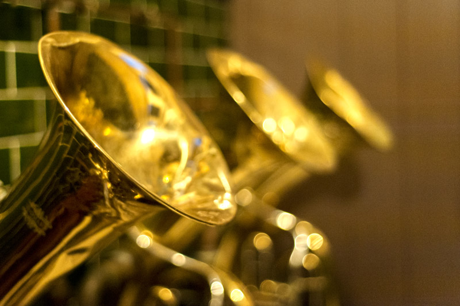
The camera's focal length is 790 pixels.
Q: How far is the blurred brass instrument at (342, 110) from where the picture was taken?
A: Roughly 4.4 feet.
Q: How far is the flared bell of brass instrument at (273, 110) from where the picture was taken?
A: Roughly 4.0 feet.
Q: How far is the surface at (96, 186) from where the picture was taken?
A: Roughly 2.5 feet.
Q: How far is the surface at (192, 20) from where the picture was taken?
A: Roughly 4.9 feet.
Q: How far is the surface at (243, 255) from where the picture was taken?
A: Roughly 4.5 feet.
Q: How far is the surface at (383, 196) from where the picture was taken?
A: Roughly 5.6 feet.
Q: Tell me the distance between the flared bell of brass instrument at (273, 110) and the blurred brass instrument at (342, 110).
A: Roughly 0.6 feet.
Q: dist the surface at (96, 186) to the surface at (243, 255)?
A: Roughly 2.0 feet.
